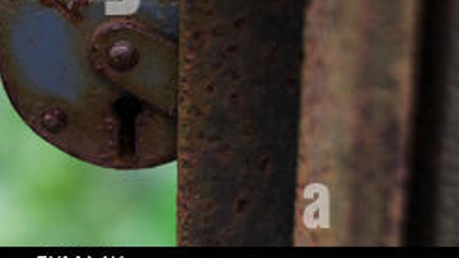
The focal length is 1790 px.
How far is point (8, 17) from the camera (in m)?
0.44
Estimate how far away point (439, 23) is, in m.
0.37
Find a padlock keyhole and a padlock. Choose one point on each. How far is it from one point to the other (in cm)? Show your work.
Padlock keyhole: pixel (127, 126), depth ~ 45.0 cm
Padlock: pixel (79, 32), depth ~ 44.1 cm
Offset across the image ~ 2.7 cm
Depth offset = 45.0 - 44.1 = 0.9 cm
Distance = sqrt(offset across the image**2 + depth offset**2) = sqrt(2.7**2 + 0.9**2) = 2.8 cm
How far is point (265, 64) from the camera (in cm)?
40.8
